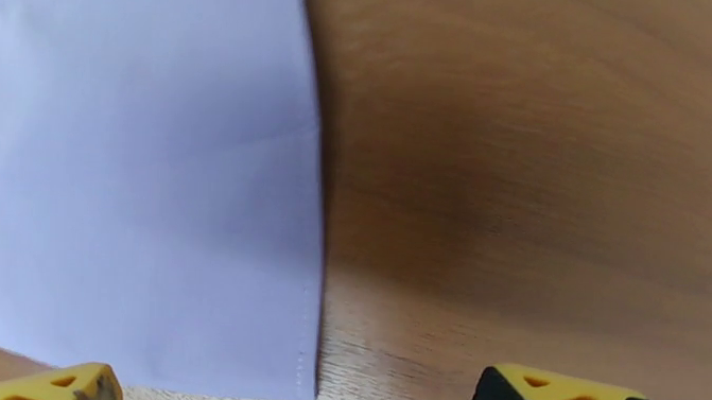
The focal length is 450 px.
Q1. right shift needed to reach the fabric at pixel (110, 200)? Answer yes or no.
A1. no

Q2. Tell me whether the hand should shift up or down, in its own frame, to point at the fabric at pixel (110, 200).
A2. down

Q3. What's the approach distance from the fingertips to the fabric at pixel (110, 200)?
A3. 4.5 in

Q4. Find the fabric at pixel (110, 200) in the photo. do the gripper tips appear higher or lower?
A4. lower

